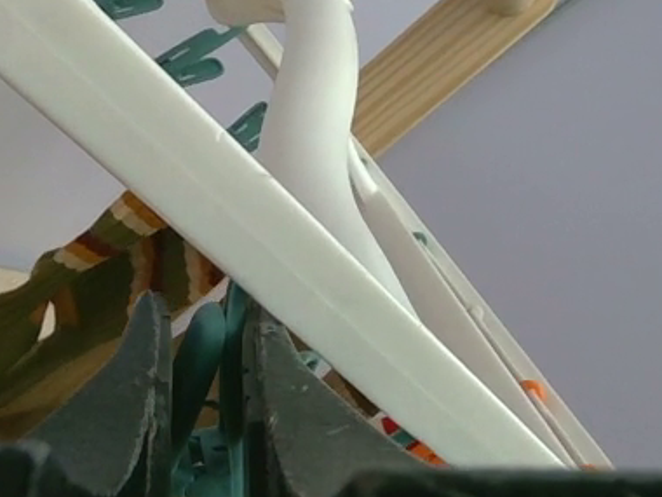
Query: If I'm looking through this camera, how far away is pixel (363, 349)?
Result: 13.9 cm
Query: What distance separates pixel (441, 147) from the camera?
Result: 93.4 cm
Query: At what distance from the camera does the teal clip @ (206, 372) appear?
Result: 13.4 cm
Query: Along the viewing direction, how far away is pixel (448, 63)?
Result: 45.0 cm
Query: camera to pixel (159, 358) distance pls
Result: 10.9 cm
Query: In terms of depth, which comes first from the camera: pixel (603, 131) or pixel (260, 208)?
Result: pixel (260, 208)
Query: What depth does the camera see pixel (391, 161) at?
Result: 95.5 cm
